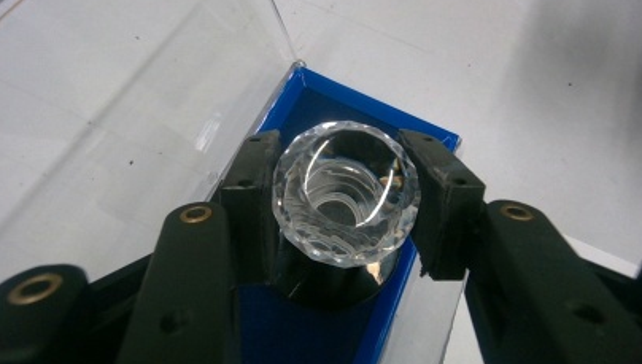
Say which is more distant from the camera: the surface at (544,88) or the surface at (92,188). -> The surface at (544,88) sits farther back.
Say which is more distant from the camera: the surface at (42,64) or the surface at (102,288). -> The surface at (42,64) sits farther back.
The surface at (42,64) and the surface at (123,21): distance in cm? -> Somewhere around 4.5 cm.
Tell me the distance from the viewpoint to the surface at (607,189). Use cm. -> Estimated at 17.1 cm.
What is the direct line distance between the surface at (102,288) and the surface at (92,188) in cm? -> I get 10.3 cm.
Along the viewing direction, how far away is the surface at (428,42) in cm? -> It's 19.6 cm away.
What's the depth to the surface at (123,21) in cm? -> Its depth is about 18.4 cm.
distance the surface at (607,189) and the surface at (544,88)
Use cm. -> Best guess: 6.3 cm.
